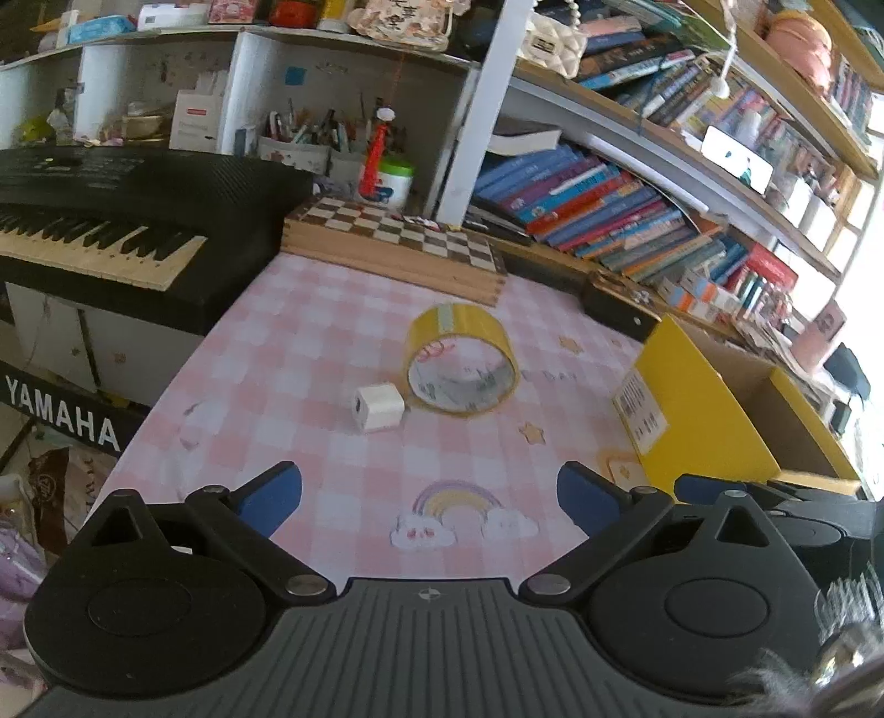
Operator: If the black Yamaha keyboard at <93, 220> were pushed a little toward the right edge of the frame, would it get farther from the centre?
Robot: no
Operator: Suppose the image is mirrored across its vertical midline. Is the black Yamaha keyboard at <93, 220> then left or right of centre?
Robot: right
